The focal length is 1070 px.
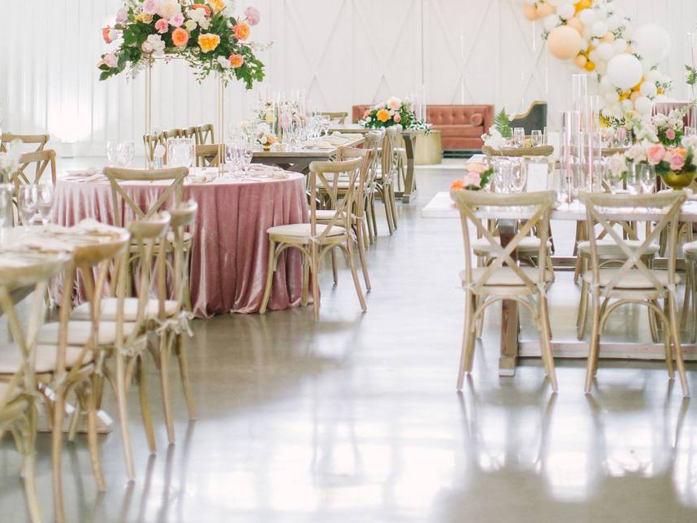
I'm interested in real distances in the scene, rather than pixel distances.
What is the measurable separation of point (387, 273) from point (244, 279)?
5.11ft

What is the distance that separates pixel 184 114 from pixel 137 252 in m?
12.4

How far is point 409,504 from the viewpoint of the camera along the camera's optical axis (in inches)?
133

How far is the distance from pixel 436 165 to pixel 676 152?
11.5m

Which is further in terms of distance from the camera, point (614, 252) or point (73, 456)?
point (614, 252)

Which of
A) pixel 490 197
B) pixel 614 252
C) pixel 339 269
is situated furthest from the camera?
pixel 339 269

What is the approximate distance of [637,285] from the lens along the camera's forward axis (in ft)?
15.2

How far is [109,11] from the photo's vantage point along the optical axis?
1771 cm

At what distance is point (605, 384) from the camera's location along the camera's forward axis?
4.73 metres

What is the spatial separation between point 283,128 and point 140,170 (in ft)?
11.9

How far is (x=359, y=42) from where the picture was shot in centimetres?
1791

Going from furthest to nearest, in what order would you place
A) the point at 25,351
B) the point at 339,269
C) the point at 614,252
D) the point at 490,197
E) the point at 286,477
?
1. the point at 339,269
2. the point at 614,252
3. the point at 490,197
4. the point at 286,477
5. the point at 25,351

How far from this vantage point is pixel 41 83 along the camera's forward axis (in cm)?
1708

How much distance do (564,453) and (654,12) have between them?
14.6 metres

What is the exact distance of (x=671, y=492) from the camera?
11.4ft

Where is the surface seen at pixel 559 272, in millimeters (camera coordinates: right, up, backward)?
(1497, -78, -7605)

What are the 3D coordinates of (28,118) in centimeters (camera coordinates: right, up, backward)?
(-512, 228, -1705)

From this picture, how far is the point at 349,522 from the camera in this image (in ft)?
10.6

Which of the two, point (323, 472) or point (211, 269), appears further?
point (211, 269)

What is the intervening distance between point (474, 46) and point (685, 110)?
38.6 feet

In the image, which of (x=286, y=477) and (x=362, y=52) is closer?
(x=286, y=477)

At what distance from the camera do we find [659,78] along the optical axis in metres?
15.1

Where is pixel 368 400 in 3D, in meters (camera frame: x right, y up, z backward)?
(0.09, -0.59, -4.54)
